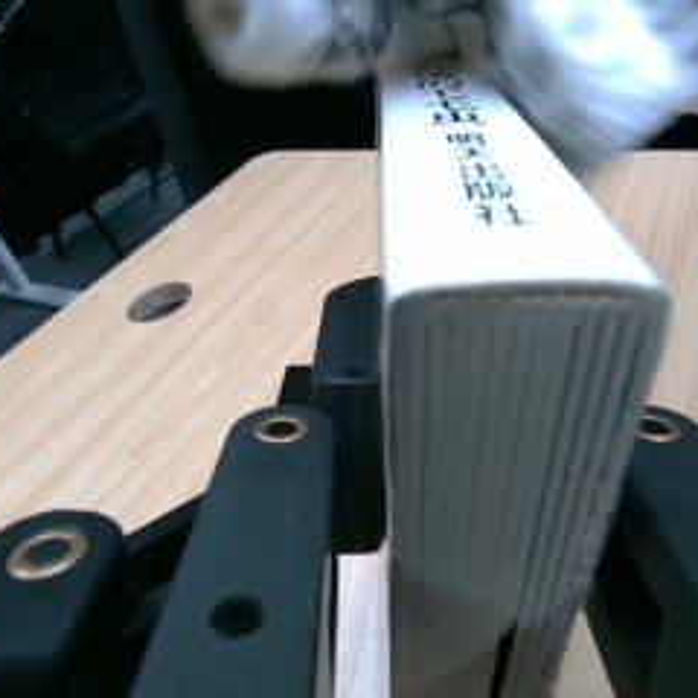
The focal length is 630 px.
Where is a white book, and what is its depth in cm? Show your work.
Position in the image: (524, 295)
Edge pixels: (384, 381), (649, 378)
Apparent size = sqrt((649 - 384)**2 + (381 - 378)**2) = 265 px
True size ~ 2.2 cm
Depth = focal length * true size / apparent size = 630 * 2.2 / 265 = 5.2 cm
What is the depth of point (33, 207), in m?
2.07
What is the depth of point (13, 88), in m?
1.60
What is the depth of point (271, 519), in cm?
6.1
